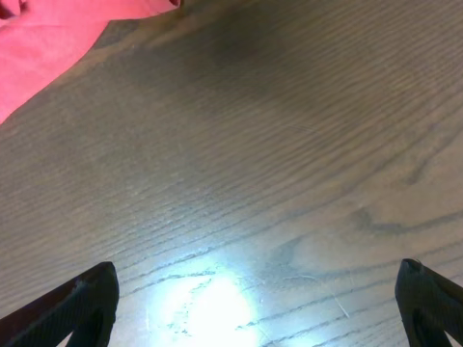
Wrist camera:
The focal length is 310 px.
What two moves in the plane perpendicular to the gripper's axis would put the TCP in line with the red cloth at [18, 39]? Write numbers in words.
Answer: left: seventeen centimetres; up: seven centimetres
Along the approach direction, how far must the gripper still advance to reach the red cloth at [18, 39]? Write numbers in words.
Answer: seventeen centimetres
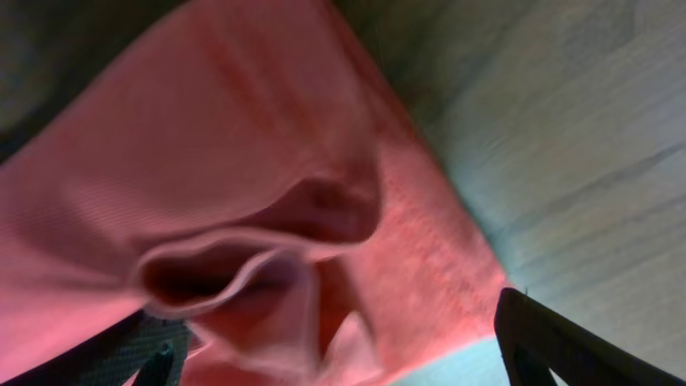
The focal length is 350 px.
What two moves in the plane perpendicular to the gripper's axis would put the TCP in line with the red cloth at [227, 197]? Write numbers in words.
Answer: left: three centimetres; up: three centimetres
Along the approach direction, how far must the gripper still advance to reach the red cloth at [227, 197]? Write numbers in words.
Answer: one centimetre
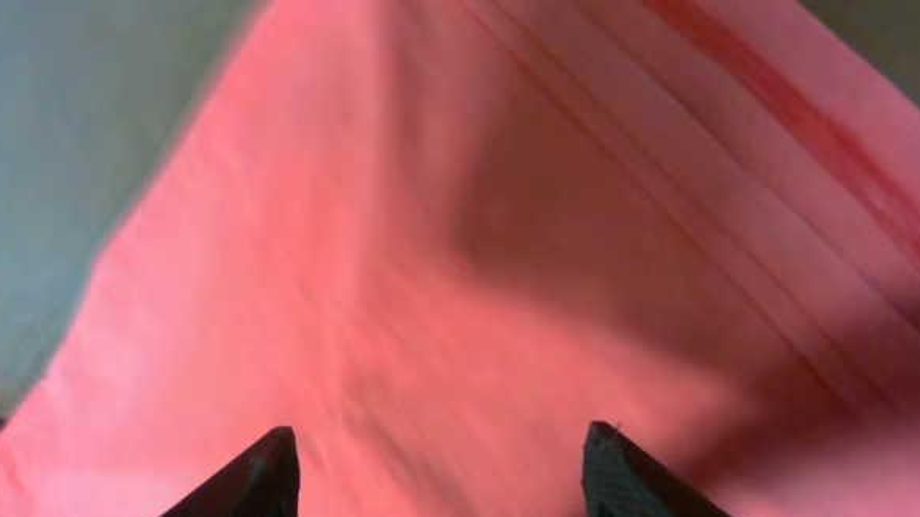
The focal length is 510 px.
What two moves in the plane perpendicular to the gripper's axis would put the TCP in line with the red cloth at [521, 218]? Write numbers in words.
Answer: right: two centimetres; up: three centimetres
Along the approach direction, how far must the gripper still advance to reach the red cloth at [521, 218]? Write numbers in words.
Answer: six centimetres
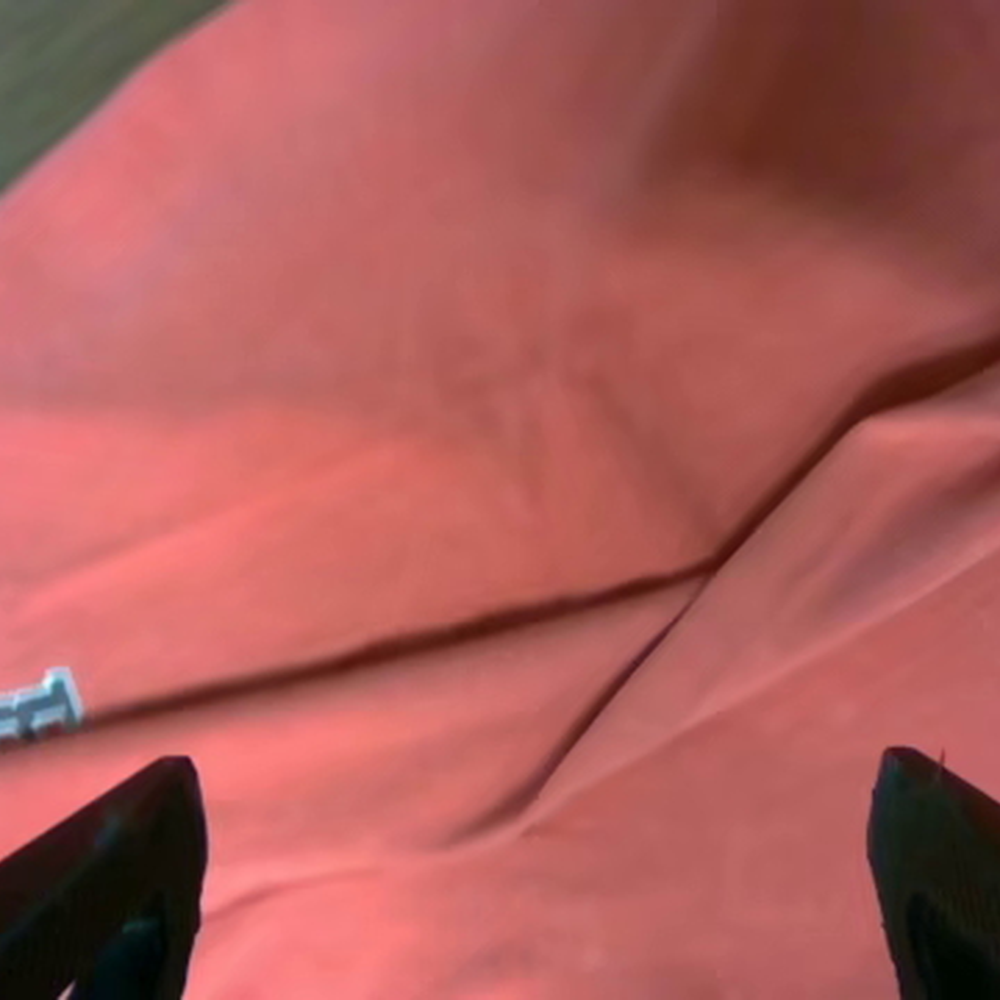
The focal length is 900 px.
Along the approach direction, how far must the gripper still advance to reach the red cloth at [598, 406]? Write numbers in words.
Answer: fourteen centimetres
